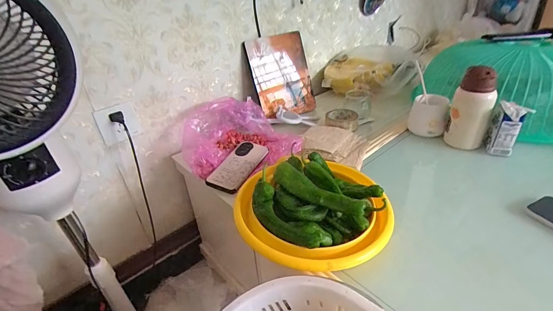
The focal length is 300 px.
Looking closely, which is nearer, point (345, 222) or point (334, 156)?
point (345, 222)

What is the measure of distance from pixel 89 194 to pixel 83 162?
75 millimetres

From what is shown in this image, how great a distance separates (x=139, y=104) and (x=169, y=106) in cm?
8.0

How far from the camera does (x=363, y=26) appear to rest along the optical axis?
45.01 inches

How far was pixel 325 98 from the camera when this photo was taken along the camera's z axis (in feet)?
3.434

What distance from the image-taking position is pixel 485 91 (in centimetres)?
64.2

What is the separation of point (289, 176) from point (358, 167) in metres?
0.202

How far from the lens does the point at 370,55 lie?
1.143 m

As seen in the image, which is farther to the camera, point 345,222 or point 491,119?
point 491,119

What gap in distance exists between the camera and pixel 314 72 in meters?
1.071

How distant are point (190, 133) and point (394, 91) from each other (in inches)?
26.94

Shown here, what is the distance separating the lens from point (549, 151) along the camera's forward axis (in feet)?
2.310

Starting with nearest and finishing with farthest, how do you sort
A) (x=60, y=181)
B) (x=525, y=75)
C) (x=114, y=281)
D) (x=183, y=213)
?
1. (x=60, y=181)
2. (x=114, y=281)
3. (x=525, y=75)
4. (x=183, y=213)

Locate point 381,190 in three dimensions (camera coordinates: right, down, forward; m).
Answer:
(0.171, 0.057, 0.494)

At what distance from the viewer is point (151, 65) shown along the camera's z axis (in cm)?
72.2

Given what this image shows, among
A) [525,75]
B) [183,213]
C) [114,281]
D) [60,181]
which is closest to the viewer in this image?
[60,181]

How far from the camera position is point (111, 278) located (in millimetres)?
632

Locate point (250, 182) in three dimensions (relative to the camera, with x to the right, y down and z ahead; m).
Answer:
(-0.050, 0.050, 0.573)

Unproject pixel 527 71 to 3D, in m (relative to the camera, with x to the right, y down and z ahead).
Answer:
(0.588, -0.196, 0.709)

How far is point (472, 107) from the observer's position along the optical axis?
663 millimetres

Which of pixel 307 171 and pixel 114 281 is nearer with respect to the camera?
pixel 307 171

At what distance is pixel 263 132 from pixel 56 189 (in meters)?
0.444
